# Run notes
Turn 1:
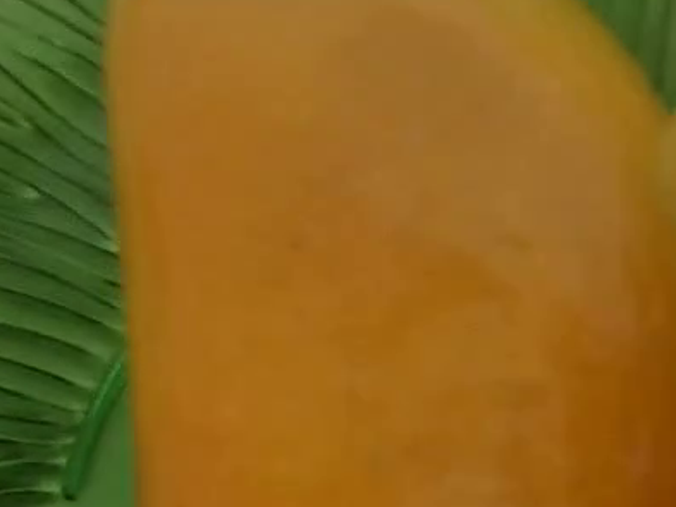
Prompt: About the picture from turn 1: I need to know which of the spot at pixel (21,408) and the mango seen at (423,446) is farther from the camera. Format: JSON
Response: {"result": "spot at pixel (21,408)"}

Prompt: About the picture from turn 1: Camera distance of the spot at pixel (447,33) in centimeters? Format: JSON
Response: {"result_cm": 14.2}

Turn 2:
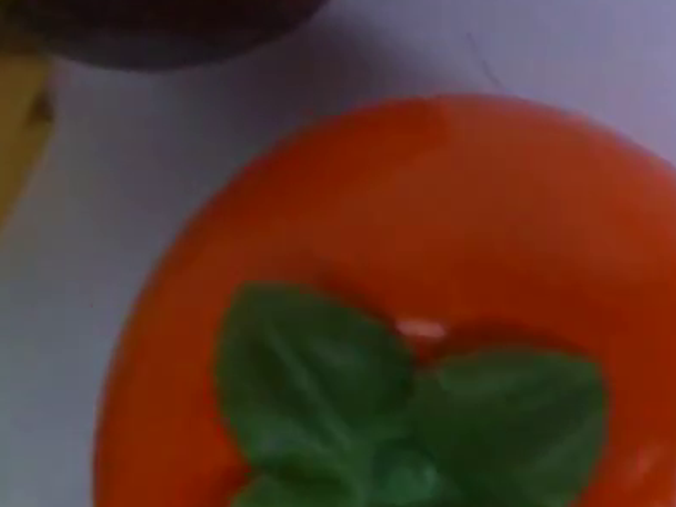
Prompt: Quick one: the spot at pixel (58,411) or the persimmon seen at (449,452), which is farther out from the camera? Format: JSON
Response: {"result": "spot at pixel (58,411)"}

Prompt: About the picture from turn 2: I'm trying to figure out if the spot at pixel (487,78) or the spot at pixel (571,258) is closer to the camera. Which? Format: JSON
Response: {"result": "spot at pixel (571,258)"}

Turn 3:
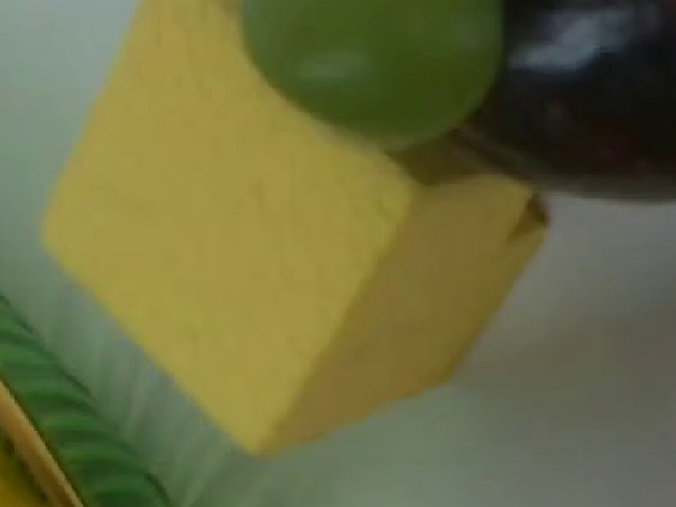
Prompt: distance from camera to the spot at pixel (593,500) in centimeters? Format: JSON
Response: {"result_cm": 17.0}

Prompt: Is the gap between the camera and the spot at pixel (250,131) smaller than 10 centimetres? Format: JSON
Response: {"result": false}

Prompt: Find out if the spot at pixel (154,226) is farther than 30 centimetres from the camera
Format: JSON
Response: {"result": false}

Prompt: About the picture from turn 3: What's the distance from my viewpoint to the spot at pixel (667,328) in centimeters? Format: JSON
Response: {"result_cm": 16.1}

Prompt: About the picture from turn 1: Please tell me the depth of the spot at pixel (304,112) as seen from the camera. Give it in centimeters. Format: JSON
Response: {"result_cm": 14.3}

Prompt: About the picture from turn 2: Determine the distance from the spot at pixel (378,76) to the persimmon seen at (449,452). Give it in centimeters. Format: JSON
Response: {"result_cm": 7.6}

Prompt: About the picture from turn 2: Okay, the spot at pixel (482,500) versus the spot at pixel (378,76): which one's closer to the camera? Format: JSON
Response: {"result": "spot at pixel (482,500)"}

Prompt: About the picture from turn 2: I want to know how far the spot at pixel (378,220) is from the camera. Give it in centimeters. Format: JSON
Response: {"result_cm": 17.2}

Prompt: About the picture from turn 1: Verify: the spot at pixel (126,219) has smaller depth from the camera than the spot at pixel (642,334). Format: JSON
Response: {"result": false}

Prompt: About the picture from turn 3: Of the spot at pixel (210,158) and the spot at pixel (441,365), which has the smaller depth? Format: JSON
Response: {"result": "spot at pixel (210,158)"}

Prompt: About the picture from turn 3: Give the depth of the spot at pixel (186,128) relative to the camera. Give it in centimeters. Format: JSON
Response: {"result_cm": 15.0}

